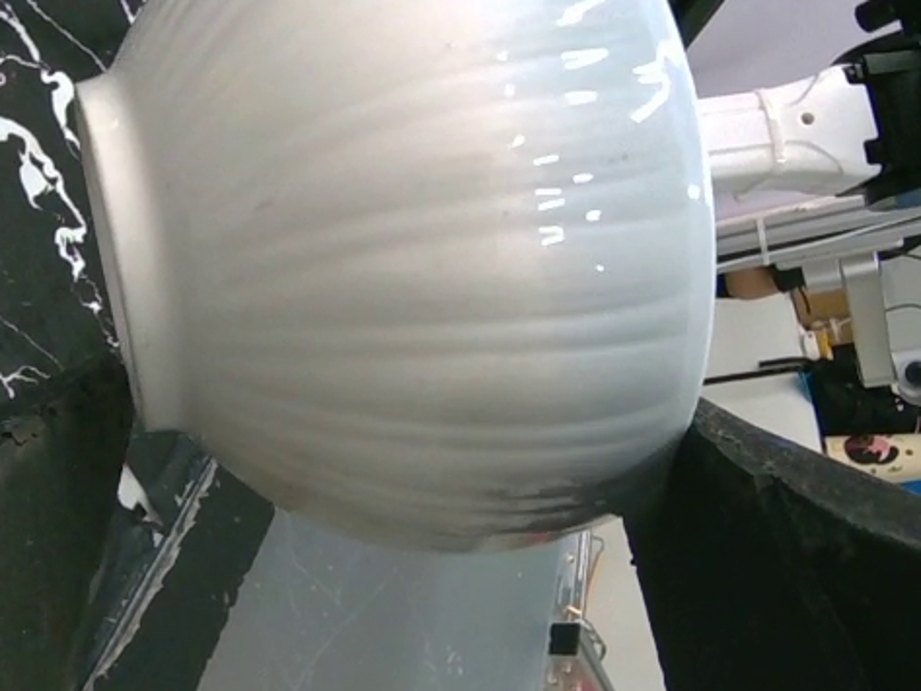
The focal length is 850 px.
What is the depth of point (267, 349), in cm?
10.2
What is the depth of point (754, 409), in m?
2.91
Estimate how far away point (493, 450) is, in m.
0.10
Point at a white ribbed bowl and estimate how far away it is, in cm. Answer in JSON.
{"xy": [400, 187], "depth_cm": 9.2}
